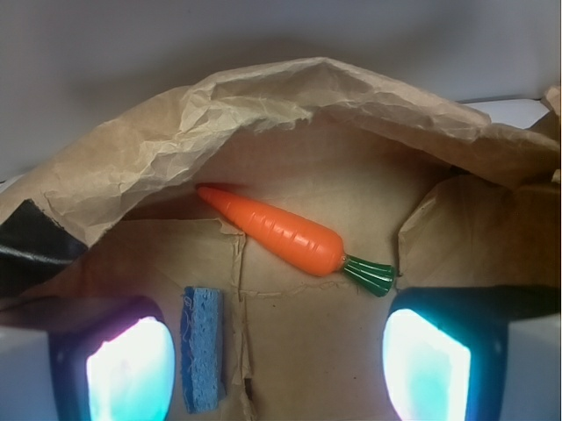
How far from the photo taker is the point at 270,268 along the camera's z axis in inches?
7.62

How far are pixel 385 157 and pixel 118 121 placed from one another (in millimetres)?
157

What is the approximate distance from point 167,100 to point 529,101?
0.251 m

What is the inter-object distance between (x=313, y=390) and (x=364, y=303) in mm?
68

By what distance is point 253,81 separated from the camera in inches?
3.59

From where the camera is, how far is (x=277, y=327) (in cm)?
19.1

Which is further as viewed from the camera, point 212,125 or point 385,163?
point 385,163

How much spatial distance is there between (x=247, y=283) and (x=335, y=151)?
0.339 ft

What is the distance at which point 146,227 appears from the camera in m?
0.191

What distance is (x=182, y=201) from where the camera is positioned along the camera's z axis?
7.51 inches

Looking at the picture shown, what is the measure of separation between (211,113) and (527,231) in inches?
7.17

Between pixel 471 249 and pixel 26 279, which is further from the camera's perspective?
pixel 471 249

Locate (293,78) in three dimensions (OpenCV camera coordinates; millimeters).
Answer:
(9, -45, 94)

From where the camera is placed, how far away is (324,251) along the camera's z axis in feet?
0.559

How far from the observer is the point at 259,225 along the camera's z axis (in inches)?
7.00

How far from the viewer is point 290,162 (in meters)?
0.184

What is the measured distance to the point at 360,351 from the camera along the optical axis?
18.9cm

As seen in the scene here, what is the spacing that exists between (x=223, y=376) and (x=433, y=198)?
176mm

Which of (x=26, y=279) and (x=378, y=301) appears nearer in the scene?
(x=26, y=279)

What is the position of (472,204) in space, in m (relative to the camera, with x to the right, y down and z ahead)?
(0.132, -0.006, 0.179)

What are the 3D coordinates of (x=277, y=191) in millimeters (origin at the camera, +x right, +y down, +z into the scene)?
(7, -15, 193)
